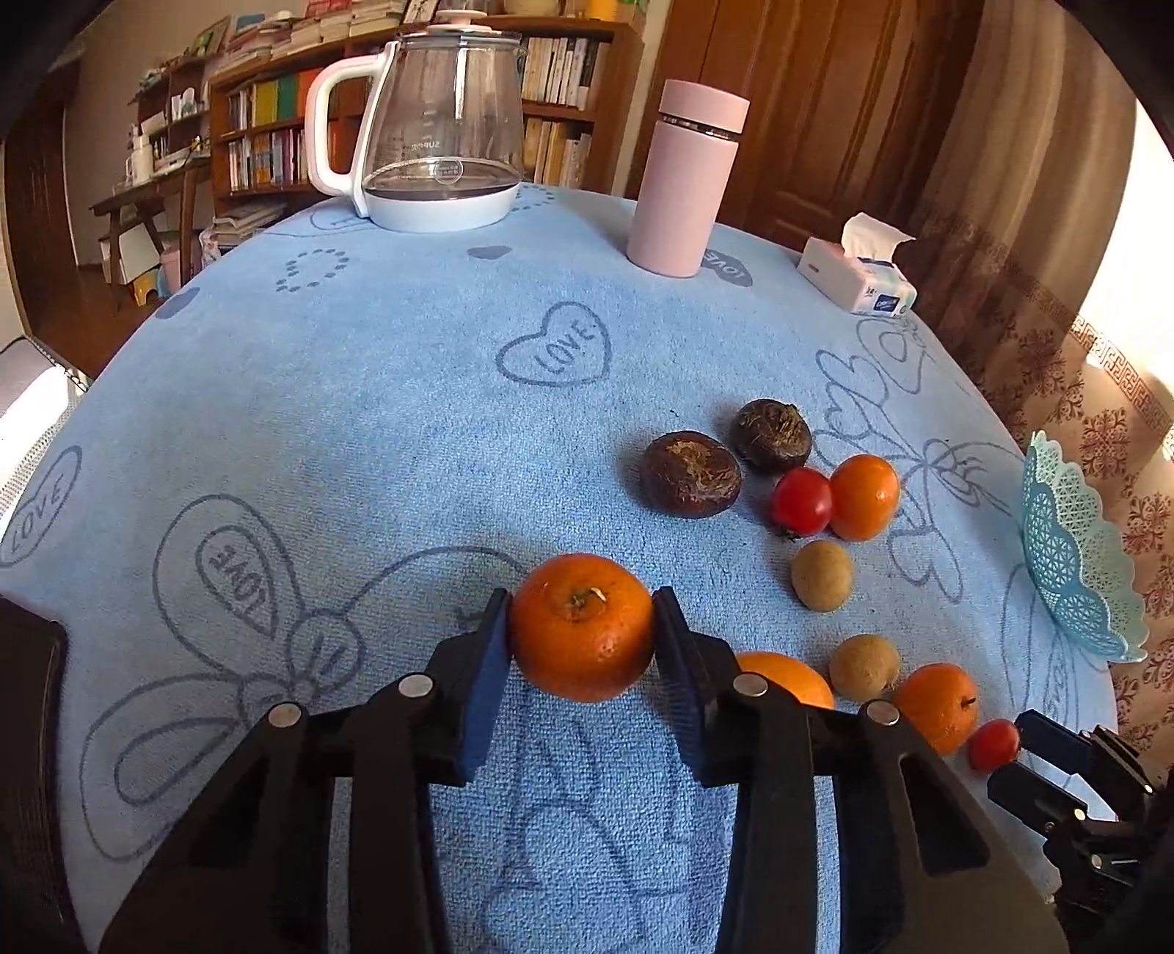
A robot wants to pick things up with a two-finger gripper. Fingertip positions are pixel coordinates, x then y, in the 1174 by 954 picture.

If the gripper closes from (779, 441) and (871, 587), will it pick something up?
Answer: No

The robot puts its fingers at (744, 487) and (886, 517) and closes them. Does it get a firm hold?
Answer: Yes

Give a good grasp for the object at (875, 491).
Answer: [[806, 459], [887, 574]]

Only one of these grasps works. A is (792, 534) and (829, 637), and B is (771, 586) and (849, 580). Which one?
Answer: B

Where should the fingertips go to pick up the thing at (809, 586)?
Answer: [[766, 580], [853, 586]]

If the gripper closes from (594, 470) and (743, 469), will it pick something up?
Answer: Yes

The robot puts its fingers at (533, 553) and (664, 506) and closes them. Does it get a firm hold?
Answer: No

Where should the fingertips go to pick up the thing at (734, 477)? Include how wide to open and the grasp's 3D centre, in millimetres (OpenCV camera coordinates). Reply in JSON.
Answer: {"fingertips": [[617, 449], [751, 522]], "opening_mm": 62, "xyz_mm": [41, 1, 178]}

